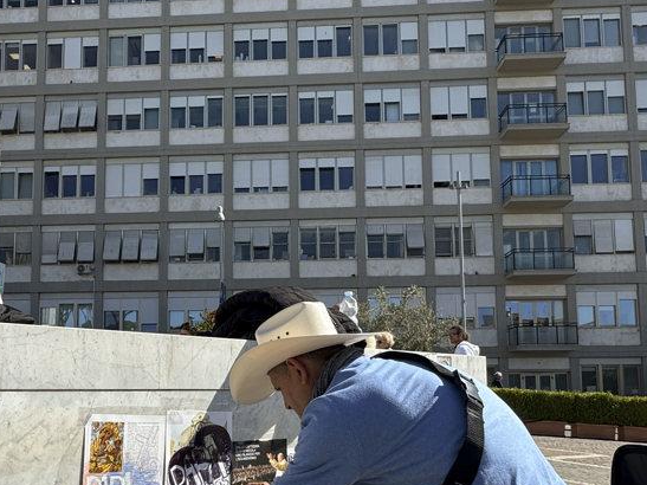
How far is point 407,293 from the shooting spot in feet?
109

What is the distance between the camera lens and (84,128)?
37169 mm

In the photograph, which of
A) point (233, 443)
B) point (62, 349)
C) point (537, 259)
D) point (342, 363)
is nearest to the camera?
point (342, 363)

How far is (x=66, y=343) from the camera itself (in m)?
3.37

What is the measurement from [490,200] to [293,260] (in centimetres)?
948

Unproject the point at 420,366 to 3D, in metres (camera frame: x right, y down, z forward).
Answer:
(0.31, 0.40, 2.55)

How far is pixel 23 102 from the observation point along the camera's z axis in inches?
1466

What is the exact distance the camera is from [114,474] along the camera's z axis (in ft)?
11.5

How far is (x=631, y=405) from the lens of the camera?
23090 millimetres

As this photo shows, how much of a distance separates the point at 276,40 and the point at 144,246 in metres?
11.8

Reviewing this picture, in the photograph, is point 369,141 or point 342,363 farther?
point 369,141

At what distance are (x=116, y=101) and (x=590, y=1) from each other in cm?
2288

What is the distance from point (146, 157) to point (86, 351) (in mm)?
34667

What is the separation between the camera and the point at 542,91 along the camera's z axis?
123 feet

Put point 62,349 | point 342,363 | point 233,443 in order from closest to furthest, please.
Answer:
point 342,363
point 62,349
point 233,443

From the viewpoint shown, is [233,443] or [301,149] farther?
[301,149]

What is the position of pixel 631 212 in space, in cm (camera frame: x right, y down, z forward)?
(1383, -134, 3691)

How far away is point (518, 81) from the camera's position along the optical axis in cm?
3766

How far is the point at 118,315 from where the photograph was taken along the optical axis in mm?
36263

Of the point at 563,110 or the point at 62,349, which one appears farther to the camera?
the point at 563,110

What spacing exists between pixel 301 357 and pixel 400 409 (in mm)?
541

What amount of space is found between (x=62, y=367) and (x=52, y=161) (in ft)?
118

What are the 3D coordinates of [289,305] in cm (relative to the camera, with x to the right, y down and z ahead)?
(-14, 25, 306)
